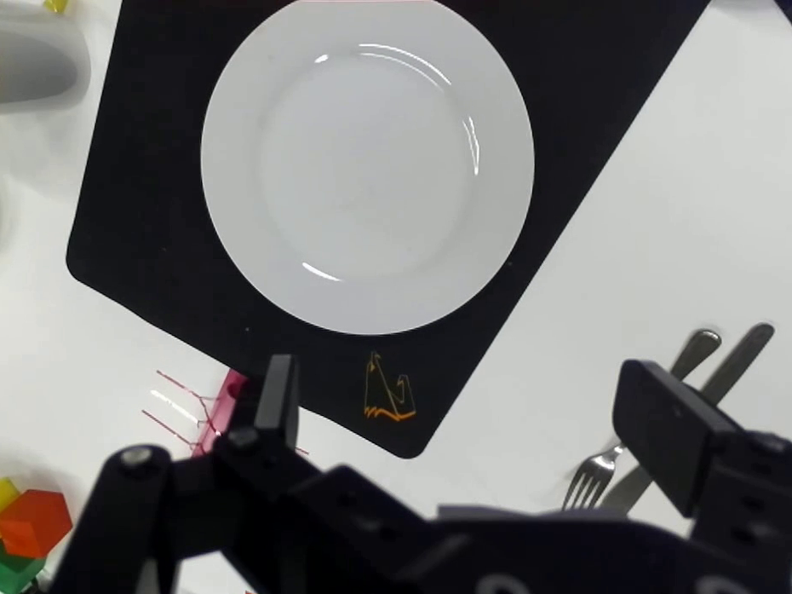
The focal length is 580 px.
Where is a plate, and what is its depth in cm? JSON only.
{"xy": [366, 161], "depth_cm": 42.5}
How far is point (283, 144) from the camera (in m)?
0.437
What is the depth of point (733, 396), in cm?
42.2
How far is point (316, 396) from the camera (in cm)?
51.8
